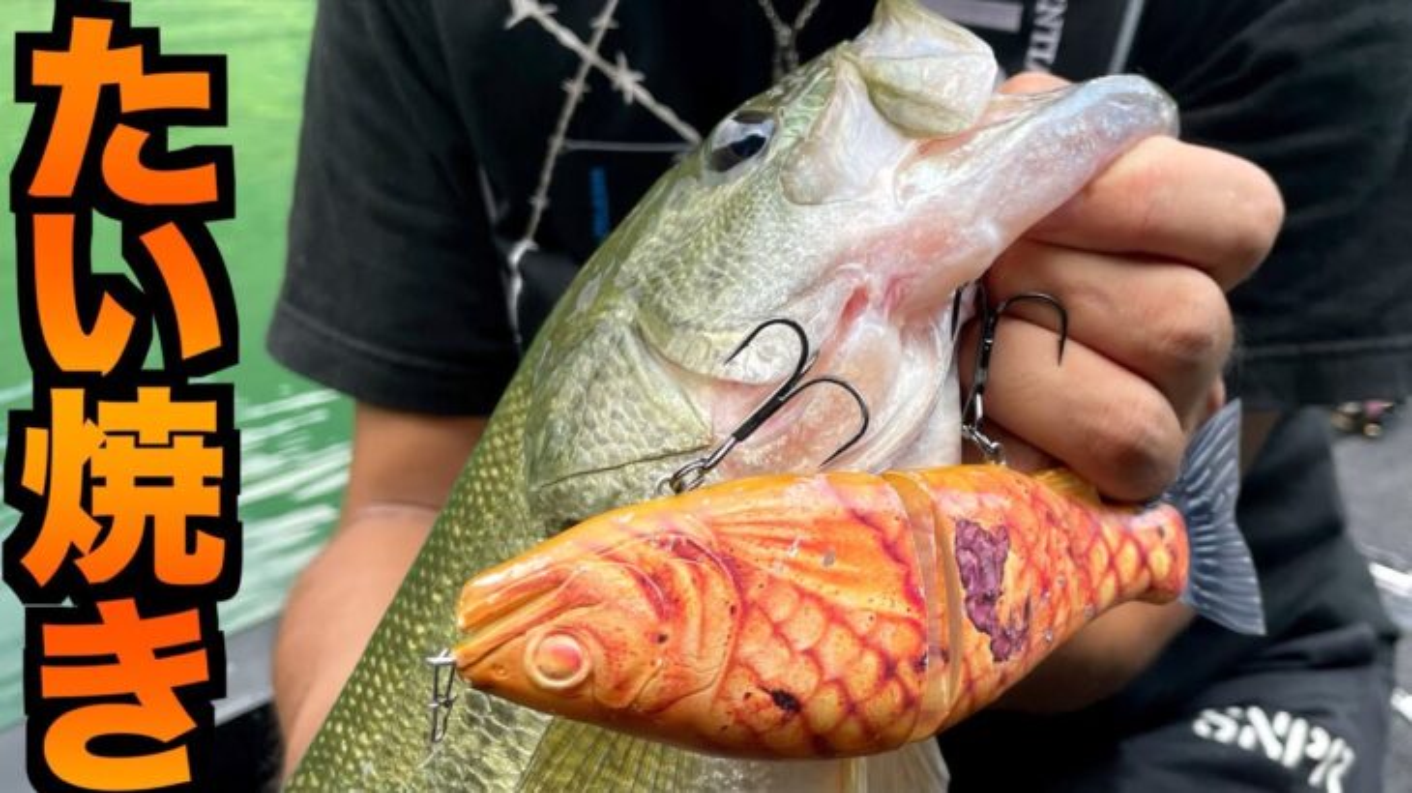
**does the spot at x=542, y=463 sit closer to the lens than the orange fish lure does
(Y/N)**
N

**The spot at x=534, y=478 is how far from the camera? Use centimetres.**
54.2 cm

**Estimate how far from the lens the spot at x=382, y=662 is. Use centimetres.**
58.3 cm

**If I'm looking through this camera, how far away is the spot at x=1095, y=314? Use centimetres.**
51.8 cm

